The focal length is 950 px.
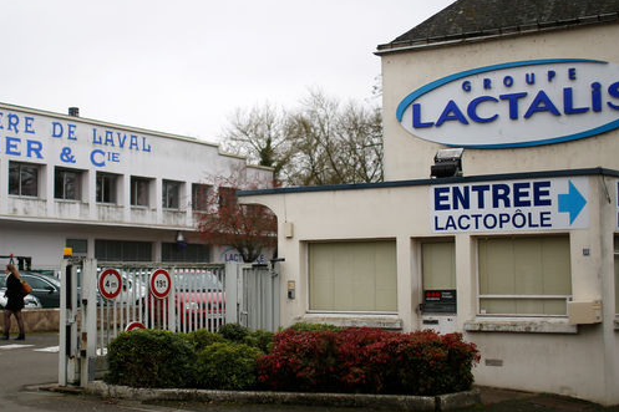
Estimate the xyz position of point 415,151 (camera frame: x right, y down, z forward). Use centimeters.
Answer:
(216, -113, 1963)

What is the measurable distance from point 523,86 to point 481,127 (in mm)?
1133

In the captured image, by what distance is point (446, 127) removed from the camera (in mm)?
19352

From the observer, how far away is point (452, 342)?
43.2 ft

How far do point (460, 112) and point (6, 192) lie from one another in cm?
2764

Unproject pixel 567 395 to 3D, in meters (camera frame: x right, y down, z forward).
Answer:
(3.75, 2.76, 14.40)

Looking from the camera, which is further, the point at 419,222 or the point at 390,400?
the point at 419,222

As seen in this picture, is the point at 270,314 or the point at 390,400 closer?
the point at 390,400

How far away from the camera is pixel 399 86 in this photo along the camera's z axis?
785 inches

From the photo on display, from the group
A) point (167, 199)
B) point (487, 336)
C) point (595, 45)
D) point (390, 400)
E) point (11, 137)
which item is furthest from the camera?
point (167, 199)

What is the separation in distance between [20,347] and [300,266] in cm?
740

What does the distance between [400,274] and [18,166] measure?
30456 mm

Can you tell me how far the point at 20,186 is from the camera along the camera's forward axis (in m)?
42.7

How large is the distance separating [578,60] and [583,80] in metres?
0.39

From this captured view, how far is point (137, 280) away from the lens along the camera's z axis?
14.8m

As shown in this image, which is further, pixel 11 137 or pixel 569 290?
pixel 11 137

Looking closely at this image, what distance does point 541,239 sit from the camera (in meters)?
15.3

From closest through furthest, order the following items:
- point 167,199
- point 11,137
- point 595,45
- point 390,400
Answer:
1. point 390,400
2. point 595,45
3. point 11,137
4. point 167,199

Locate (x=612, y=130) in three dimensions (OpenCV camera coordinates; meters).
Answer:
(5.51, -1.40, 17.77)

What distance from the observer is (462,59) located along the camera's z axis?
1923cm

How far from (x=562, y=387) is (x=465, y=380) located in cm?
195

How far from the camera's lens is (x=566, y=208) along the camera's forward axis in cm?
1467

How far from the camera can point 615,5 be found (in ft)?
59.6
